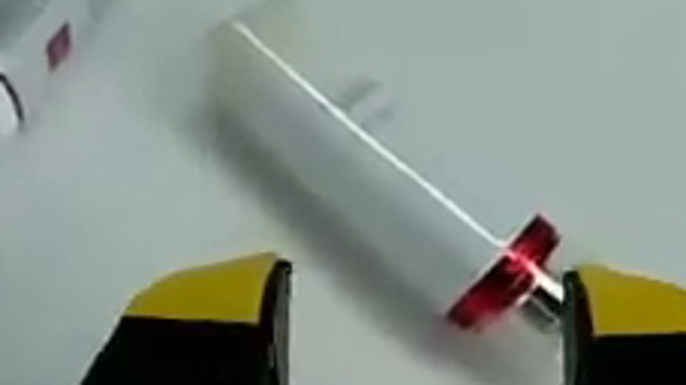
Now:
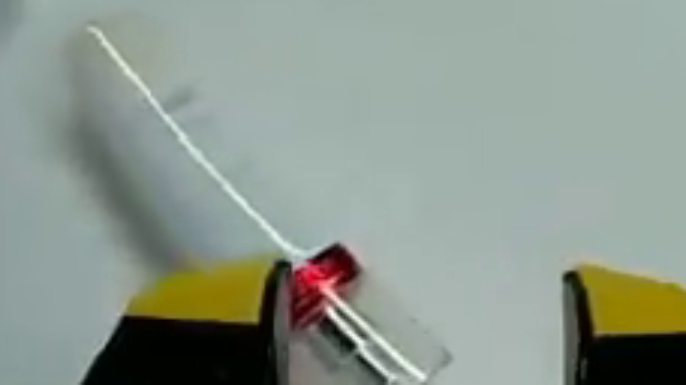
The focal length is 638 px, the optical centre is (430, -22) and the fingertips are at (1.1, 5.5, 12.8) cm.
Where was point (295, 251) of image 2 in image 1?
[490, 236]
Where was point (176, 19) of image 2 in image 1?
[305, 6]
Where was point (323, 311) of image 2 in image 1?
[531, 287]
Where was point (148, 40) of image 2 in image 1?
[287, 30]
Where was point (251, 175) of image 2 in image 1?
[444, 168]
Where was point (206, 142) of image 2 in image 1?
[387, 136]
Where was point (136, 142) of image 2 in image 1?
[302, 137]
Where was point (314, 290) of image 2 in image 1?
[523, 269]
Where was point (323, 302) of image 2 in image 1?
[532, 279]
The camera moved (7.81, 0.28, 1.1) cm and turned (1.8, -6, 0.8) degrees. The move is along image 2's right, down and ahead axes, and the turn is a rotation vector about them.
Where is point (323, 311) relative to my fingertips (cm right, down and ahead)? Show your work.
Same point in image 1: (531, 287)
Lens distortion: too large to triangulate
Estimated depth ≈ 15.3 cm
Right of the camera ≈ -2.9 cm
Down from the camera ≈ 9.0 cm
From the fingertips = (right, down, depth) - fingertips = (-2.9, 9.0, 15.3) - (1.1, 5.5, 12.8) = (-4.0, 3.5, 2.5) cm
Is that point where the fingertips would close? no
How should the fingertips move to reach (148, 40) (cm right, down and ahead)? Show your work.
Same point in image 1: (287, 30)
Lens distortion: too large to triangulate
Estimated depth ≈ 20.7 cm
Right of the camera ≈ -9.9 cm
Down from the camera ≈ 2.2 cm
From the fingertips = (right, down, depth) - fingertips = (-9.9, 2.2, 20.7) - (1.1, 5.5, 12.8) = (-11.0, -3.3, 7.9) cm
Is that point where the fingertips would close? no
